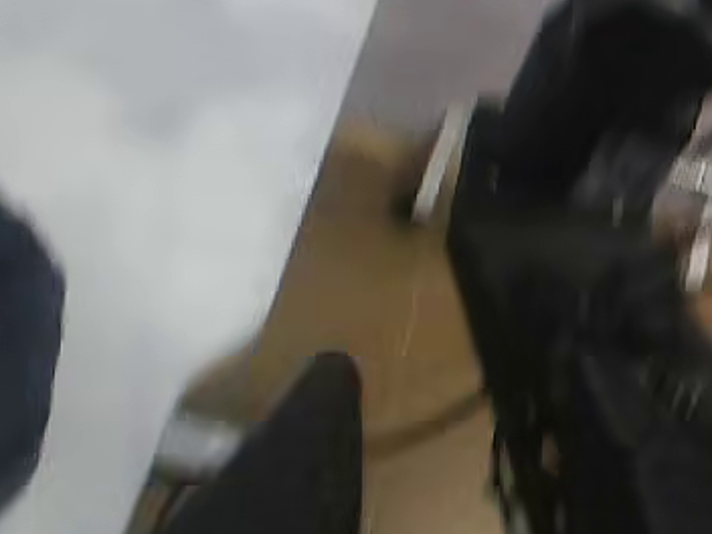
From the camera, how far is the spot at pixel (615, 389)?
Looks like 0.105 m.

How much distance separates the camera from the spot at pixel (130, 464)?
0.438 m from the camera.

Which sits further from the lens, the spot at pixel (247, 492) or the spot at pixel (284, 176)?
My answer is the spot at pixel (284, 176).

Quick one: depth of the spot at pixel (158, 359)?
Maybe 0.473 m.

Where along the depth axis is the spot at pixel (286, 189), counting from the camera?
It's about 0.565 m away.

Is the spot at pixel (237, 132) nearer than 0.8 m to the camera or not? Yes or no?
yes

Tell me how far it is between the spot at pixel (615, 389) and the spot at pixel (158, 359).
Somewhere around 0.387 m.

